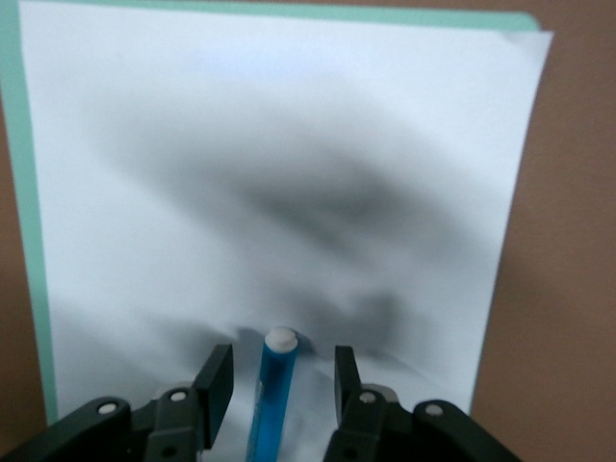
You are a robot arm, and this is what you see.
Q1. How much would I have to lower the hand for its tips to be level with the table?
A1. ~0.018m

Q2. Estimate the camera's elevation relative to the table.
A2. ~0.162m

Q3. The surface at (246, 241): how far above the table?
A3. ~0.000m

